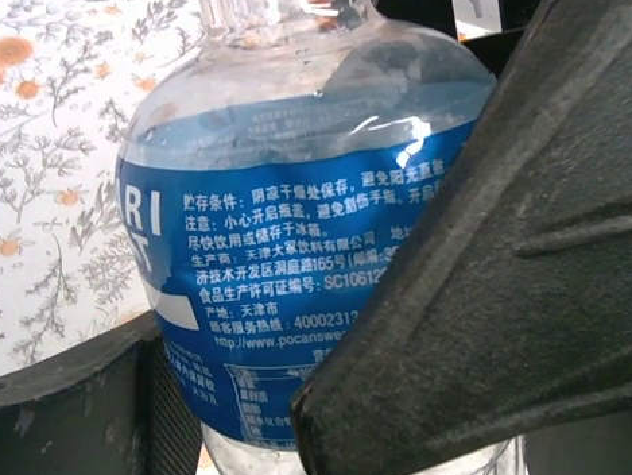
the surface at (59, 77) range from camera ... 0.51 m.
farther from lens, the surface at (65, 27) or the bottle located at (279, 250) ... The surface at (65, 27).
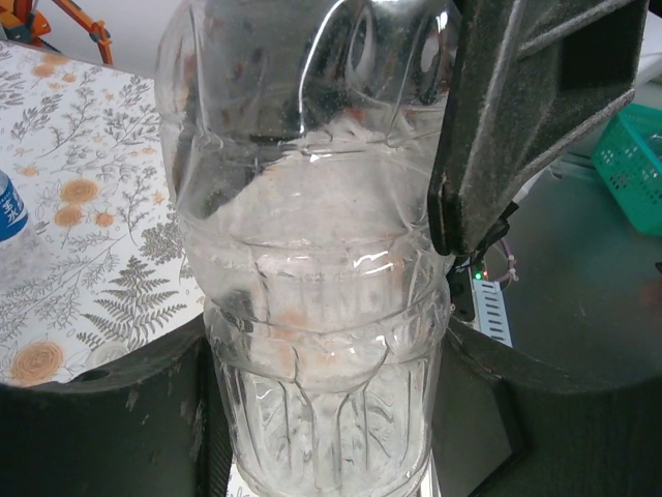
the unlabelled bottle located at (311, 260) range from camera ... 0.08 m.
farther from lens, the surface at (293, 355) or the surface at (35, 236) ... The surface at (35, 236).
